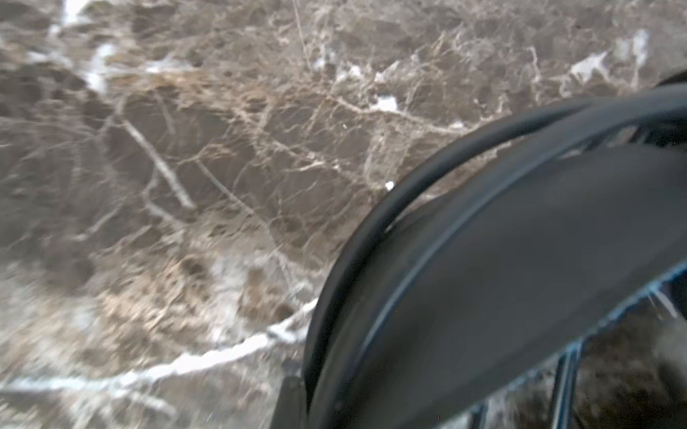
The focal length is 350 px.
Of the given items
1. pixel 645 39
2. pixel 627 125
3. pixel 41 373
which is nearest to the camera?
pixel 627 125

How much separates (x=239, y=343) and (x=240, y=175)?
6.2 centimetres

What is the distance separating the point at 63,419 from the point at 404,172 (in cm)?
15.9

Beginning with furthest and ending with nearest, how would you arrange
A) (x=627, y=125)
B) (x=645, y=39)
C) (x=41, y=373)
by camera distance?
(x=645, y=39)
(x=41, y=373)
(x=627, y=125)

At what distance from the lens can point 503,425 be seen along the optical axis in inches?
6.09

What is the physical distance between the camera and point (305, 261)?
14.0 cm

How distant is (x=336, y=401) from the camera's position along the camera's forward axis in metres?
0.06

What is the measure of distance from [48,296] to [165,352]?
0.05 m

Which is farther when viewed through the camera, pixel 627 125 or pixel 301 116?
pixel 301 116

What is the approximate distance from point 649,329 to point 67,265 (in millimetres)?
246

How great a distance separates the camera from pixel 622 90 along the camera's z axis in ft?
0.55

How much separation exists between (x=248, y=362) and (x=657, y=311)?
180mm

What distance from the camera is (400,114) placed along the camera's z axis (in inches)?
5.85

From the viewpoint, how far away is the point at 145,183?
129 mm

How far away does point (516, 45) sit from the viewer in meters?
0.16

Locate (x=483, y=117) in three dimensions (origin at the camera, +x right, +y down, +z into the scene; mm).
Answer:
(60, -40, 156)

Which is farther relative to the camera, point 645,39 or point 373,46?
point 645,39

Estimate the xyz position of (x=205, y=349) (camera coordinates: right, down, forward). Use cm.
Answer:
(-5.4, 4.9, 13.3)

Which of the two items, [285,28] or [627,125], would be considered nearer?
[627,125]

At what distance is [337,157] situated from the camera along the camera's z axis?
0.470 ft

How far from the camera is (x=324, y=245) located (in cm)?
14.2

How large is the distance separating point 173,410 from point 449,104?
0.16m

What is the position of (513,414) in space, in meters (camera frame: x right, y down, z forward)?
(0.070, 0.078, 0.156)
